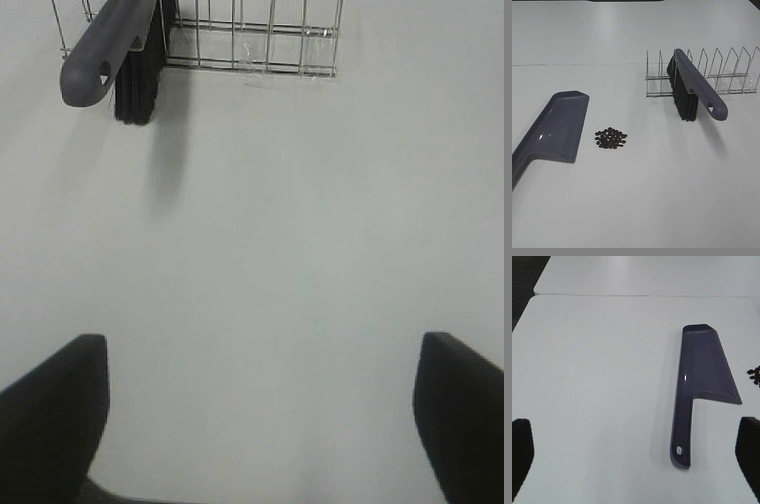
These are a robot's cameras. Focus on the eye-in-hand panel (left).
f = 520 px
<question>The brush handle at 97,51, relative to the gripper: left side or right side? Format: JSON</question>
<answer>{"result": "left"}</answer>
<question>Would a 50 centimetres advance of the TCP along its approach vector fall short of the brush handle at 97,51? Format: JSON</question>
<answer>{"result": false}</answer>
